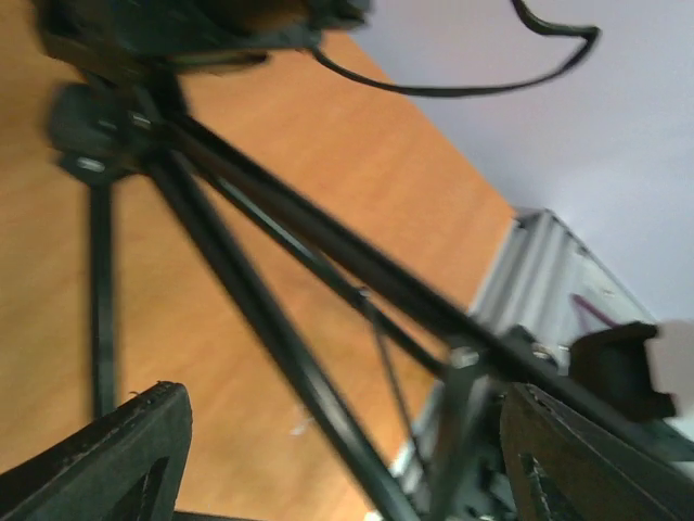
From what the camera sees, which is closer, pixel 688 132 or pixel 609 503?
pixel 609 503

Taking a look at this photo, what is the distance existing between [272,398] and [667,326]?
0.830 feet

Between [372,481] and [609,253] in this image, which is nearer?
[372,481]

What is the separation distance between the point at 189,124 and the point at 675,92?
49.6cm

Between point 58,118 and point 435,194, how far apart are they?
0.371 meters

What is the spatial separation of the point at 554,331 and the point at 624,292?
19.1 cm

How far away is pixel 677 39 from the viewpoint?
15.96 inches

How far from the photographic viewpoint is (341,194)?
0.392 meters

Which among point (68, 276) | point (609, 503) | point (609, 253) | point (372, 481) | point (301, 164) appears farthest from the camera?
point (609, 253)

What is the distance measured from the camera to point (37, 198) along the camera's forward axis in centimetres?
26.1

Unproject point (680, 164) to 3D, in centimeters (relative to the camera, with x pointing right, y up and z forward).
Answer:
(37.2, 10.3, 46.4)

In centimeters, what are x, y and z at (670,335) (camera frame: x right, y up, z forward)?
(19.8, -4.7, 25.4)

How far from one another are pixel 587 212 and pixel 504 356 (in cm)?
50.7

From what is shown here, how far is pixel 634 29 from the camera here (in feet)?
1.366

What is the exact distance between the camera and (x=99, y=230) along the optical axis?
17.7cm

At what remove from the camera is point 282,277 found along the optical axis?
32.6cm

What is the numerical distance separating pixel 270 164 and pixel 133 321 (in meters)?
0.173

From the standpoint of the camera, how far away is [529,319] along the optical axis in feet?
1.486

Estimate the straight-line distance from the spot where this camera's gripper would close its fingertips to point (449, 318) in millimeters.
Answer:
49

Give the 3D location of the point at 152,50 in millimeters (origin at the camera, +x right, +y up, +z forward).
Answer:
(-53, 57, 117)

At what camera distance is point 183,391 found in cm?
9.3

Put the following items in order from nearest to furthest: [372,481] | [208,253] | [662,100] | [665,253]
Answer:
1. [372,481]
2. [208,253]
3. [662,100]
4. [665,253]

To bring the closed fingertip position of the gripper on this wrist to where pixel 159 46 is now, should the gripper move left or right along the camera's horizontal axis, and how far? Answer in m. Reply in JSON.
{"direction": "left", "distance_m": 0.052}

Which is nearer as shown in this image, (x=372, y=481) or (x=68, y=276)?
(x=372, y=481)

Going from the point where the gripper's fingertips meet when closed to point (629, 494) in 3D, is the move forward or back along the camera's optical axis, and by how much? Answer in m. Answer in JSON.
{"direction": "back", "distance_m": 0.039}

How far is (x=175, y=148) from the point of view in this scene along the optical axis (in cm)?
16.3

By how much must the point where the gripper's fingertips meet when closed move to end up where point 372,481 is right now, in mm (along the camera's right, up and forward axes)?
(9, -38, 39)
